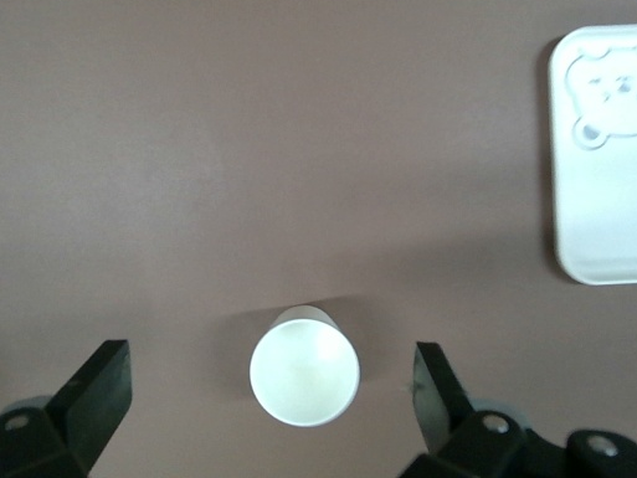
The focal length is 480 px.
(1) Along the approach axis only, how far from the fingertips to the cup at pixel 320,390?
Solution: 17.2 centimeters forward.
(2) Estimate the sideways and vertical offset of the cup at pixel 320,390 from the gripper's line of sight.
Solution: Needs 2.4 centimeters to the right and 10.0 centimeters down to point at the cup at pixel 320,390.
